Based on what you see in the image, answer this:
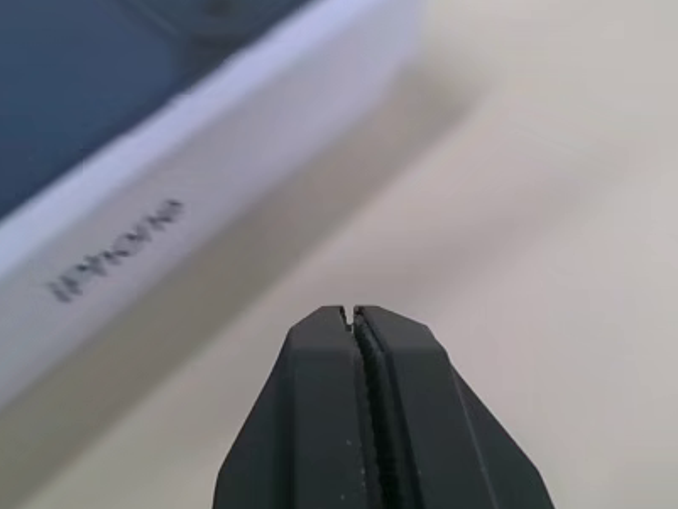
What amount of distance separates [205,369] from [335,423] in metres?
0.080

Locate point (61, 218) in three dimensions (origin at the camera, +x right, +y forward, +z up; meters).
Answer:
(-0.049, 0.114, 0.006)

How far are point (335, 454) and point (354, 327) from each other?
0.089 ft

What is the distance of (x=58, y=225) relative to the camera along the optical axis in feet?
0.371

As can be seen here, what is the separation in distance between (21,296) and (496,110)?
0.399ft

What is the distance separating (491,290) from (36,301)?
3.85 inches

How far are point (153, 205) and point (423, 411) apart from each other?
0.263ft

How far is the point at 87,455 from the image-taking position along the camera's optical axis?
13.2 centimetres

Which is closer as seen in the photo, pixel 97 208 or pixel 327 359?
pixel 327 359

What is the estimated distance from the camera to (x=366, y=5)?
0.142 metres

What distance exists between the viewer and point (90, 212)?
11.6 centimetres

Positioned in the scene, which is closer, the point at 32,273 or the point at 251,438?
the point at 251,438

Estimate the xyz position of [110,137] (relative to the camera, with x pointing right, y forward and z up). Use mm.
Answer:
(-42, 121, 22)

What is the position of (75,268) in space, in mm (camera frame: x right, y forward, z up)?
(-50, 124, -3)

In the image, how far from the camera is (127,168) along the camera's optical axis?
119 millimetres

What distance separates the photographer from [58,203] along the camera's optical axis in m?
0.115

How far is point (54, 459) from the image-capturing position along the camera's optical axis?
0.131 metres

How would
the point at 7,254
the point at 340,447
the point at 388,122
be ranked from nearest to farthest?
1. the point at 340,447
2. the point at 7,254
3. the point at 388,122

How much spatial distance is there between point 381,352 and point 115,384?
8.1 cm

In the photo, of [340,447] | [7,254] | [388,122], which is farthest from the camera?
[388,122]

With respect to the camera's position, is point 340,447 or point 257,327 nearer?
point 340,447

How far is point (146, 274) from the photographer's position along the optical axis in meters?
0.144

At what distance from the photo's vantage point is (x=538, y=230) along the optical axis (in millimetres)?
163
